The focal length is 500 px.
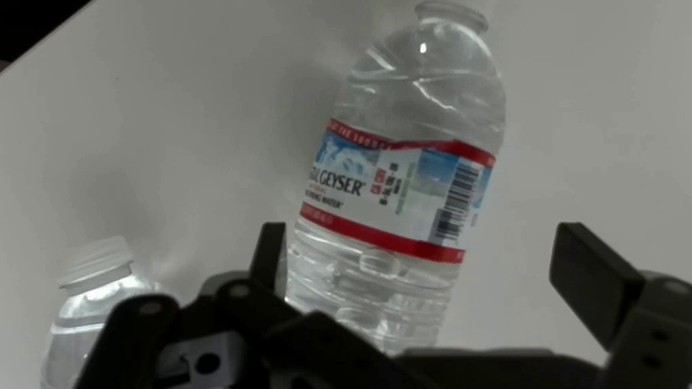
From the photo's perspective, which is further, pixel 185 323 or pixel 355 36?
pixel 355 36

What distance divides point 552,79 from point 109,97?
200 mm

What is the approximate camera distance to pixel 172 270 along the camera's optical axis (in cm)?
22.9

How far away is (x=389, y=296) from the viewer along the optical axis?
171 mm

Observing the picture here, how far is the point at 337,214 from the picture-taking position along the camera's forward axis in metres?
0.170

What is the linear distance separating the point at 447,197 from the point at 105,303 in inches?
5.53

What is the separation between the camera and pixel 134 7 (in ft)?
0.718

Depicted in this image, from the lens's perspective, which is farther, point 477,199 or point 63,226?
point 63,226

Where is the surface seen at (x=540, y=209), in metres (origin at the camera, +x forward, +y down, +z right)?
(0.227, 0.007, 0.088)

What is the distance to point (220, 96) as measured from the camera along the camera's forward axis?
223mm

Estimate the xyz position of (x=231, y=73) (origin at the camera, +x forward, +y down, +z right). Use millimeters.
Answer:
(222, -55, -52)

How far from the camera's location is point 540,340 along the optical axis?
23.2 centimetres

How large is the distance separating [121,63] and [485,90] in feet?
0.523

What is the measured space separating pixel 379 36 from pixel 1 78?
0.570 feet

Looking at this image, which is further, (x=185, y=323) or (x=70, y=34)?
(x=70, y=34)

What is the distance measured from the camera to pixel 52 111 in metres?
0.223

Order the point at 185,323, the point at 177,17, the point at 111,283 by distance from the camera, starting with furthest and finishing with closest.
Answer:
the point at 177,17 → the point at 111,283 → the point at 185,323

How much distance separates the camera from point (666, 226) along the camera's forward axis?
0.749 ft

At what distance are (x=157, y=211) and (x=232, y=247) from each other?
0.127ft

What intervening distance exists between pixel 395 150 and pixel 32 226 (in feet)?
0.577

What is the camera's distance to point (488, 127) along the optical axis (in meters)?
0.175

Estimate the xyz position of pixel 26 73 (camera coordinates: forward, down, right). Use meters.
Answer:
(0.221, -0.055, -0.146)

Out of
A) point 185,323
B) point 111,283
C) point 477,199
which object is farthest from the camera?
point 111,283
